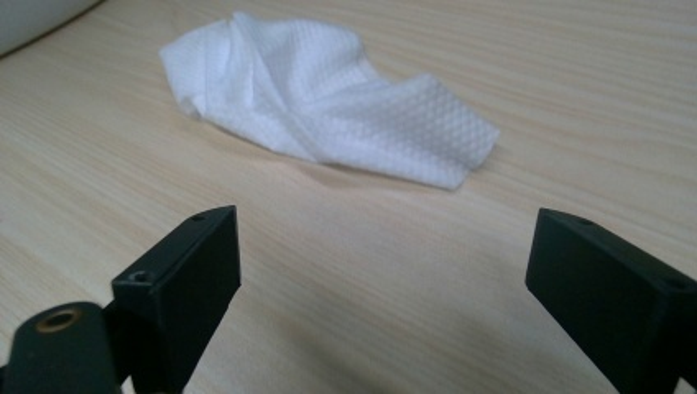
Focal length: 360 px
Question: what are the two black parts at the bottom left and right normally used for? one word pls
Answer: Gripping

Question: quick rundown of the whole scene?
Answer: A crumpled white textured tissue or paper towel lies on a light wood-grain surface. Two black gripper fingers come in from the lower left and lower right, open with nothing between them. Part of a pale curved object shows in the top left corner.

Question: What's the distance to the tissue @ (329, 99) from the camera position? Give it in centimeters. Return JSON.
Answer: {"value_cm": 15.1}

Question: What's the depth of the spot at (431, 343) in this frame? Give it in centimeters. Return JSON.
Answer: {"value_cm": 11.4}

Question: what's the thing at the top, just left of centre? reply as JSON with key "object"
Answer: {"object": "crumpled white tissue or paper towel"}

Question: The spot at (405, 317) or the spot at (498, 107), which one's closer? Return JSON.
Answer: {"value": "spot at (405, 317)"}

